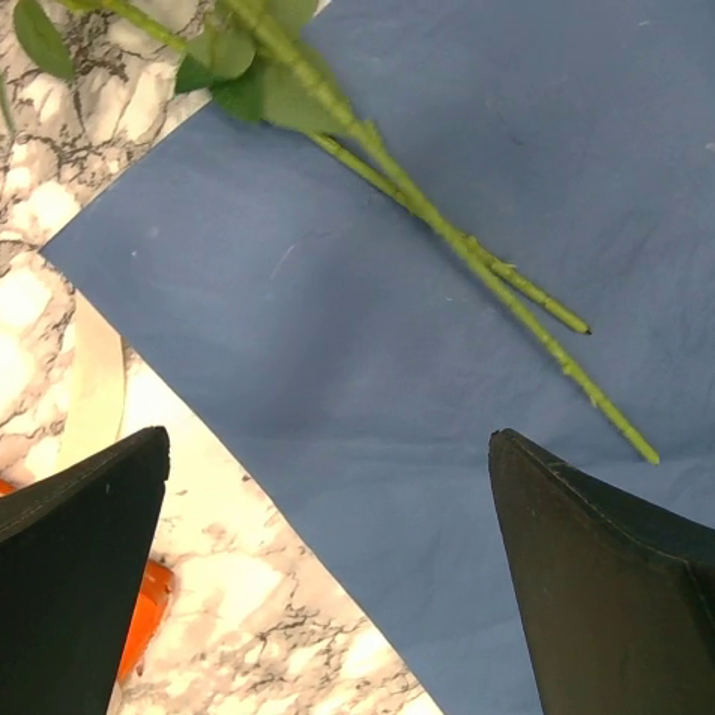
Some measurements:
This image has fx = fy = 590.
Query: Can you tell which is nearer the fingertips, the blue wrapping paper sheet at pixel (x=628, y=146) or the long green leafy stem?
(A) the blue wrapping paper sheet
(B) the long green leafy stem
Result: B
